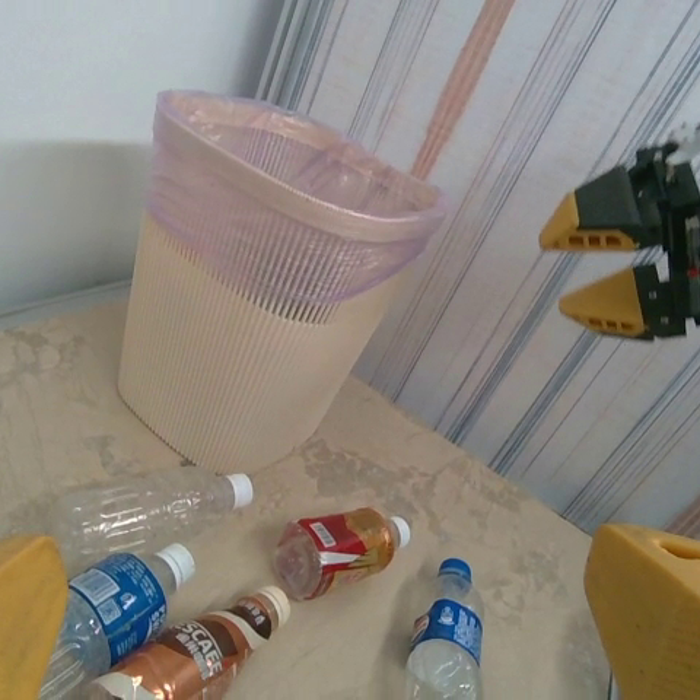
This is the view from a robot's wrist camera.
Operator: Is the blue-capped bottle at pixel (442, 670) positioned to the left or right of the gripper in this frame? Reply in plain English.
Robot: Right.
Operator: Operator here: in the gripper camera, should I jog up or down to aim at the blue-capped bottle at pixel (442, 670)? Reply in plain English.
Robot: Shift down, then it points at the blue-capped bottle at pixel (442, 670).
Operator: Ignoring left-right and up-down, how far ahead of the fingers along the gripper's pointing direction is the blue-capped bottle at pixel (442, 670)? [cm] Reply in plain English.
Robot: Approx. 20.7 centimetres.
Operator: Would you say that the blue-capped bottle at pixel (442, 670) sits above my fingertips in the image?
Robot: No.
